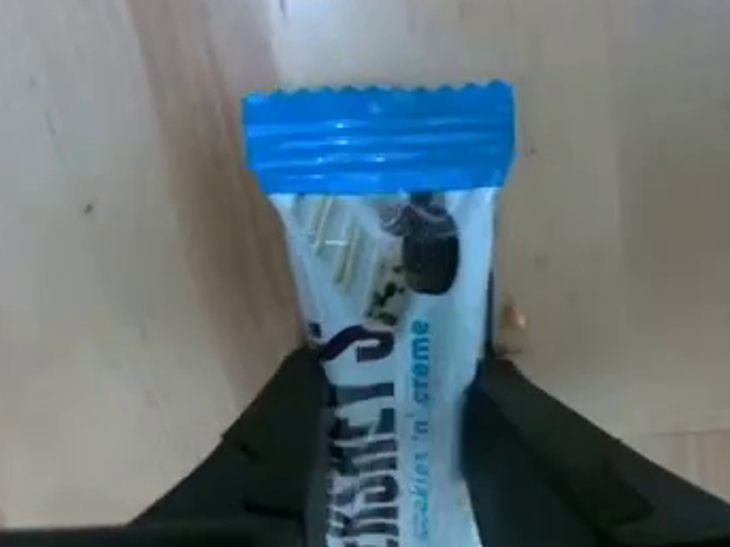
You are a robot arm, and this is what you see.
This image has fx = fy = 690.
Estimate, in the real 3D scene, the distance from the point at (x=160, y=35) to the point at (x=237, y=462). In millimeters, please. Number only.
45
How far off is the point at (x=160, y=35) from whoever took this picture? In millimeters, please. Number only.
71
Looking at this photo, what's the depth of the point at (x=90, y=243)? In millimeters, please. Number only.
83
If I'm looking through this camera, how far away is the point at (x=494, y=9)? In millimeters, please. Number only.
66
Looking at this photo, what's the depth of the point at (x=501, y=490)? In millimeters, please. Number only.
84
